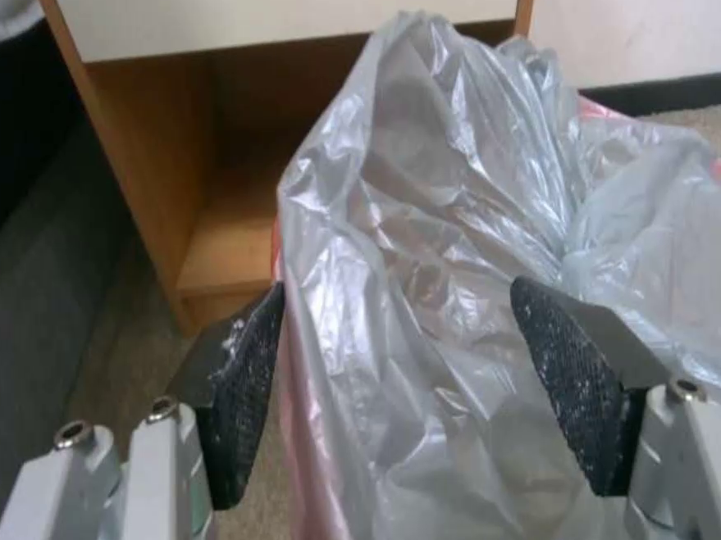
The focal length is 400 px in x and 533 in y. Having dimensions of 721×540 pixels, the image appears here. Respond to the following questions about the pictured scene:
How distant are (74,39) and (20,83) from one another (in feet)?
0.430

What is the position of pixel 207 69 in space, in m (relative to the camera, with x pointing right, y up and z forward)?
(-0.235, 0.234, 0.624)

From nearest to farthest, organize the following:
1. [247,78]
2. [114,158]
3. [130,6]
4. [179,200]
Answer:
[130,6] → [114,158] → [179,200] → [247,78]

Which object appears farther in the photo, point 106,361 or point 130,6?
point 106,361

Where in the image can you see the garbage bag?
(434,244)

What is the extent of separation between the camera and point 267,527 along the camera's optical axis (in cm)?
39.4

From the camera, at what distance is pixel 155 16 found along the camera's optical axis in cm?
32.9

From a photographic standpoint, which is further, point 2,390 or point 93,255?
point 93,255

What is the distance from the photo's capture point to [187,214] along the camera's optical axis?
529 mm

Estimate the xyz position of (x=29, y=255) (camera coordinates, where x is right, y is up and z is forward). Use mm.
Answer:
(-363, 12, 442)

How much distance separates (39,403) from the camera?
1.464 feet

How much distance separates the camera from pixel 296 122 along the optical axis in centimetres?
68.7

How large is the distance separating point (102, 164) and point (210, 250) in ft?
0.647

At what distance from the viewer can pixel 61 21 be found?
0.328 m

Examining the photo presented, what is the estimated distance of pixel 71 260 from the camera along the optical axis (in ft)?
1.656

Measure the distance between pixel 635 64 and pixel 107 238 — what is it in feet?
2.954

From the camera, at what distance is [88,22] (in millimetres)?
330

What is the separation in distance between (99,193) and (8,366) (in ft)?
0.705
